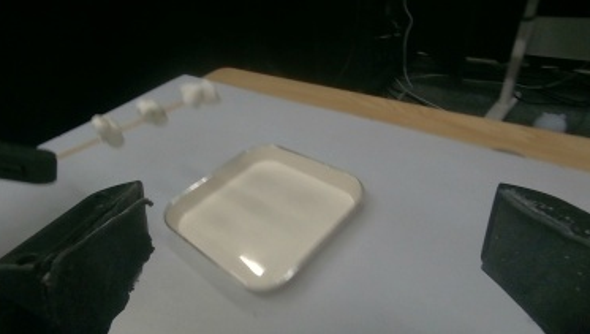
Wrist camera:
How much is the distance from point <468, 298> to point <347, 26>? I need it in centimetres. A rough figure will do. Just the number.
147
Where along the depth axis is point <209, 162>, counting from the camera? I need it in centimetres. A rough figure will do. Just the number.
41
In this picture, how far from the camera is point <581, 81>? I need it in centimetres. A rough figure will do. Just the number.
164
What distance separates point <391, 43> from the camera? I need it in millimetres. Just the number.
1784
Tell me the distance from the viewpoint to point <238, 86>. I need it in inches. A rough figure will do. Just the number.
25
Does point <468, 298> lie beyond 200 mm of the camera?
Yes.
